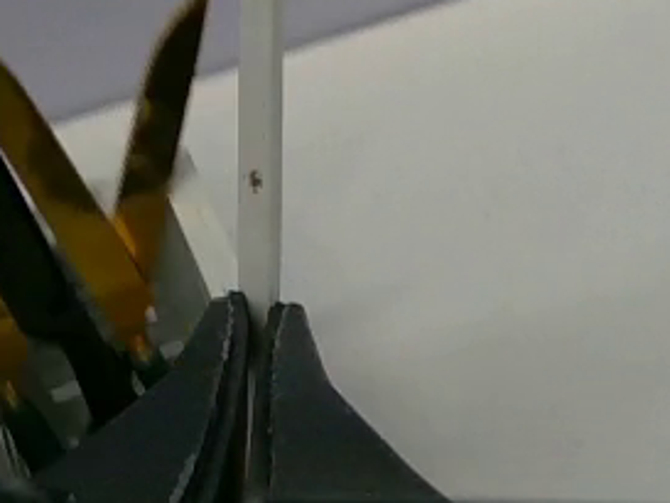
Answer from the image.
What is the depth value of point 514,182?
=> 17.5 in.
Which of point 47,244 or point 295,1 is the shorter distance from the camera?
=> Point 47,244.
Check whether the distance from the camera to point 214,89 exceeds 41 in.
=> No.
Check whether the distance from the camera to point 141,354 exceeds 8 in.
=> Yes.
i need the depth for point 636,408
=> 15.0 in.
